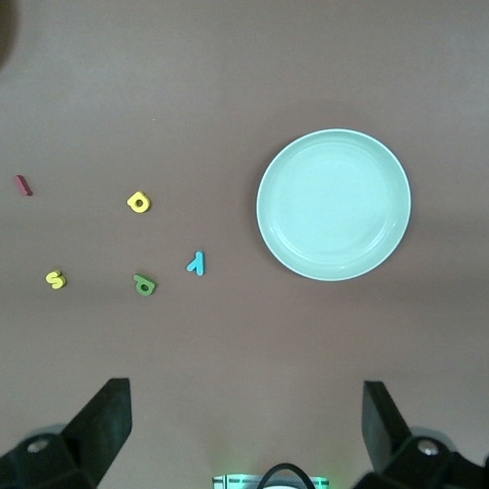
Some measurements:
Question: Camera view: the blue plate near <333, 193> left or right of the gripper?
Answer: My answer: right.

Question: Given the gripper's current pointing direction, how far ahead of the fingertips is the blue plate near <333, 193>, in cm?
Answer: Approx. 37.3 cm.

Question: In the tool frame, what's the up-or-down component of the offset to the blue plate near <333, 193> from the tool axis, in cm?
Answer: 8.8 cm up in the wrist view.

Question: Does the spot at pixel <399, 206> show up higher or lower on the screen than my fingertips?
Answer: In the photo, the spot at pixel <399, 206> appears higher than the fingertips.

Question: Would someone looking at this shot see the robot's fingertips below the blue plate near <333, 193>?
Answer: Yes.

